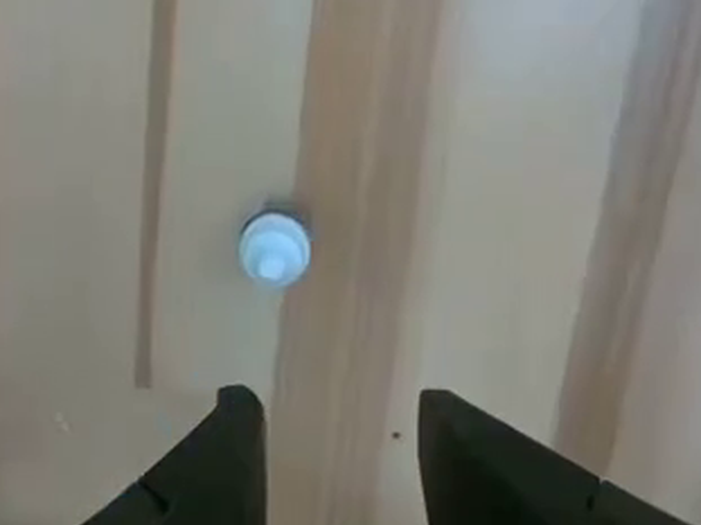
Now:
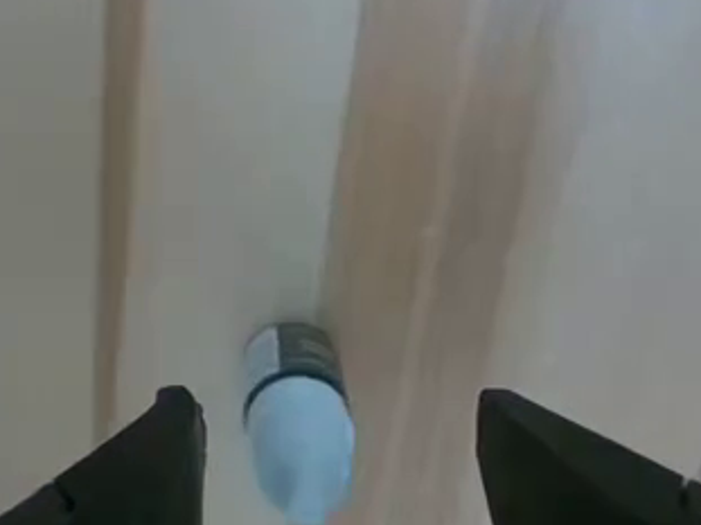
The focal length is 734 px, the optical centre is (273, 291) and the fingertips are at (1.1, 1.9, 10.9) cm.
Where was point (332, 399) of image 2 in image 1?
[300, 235]
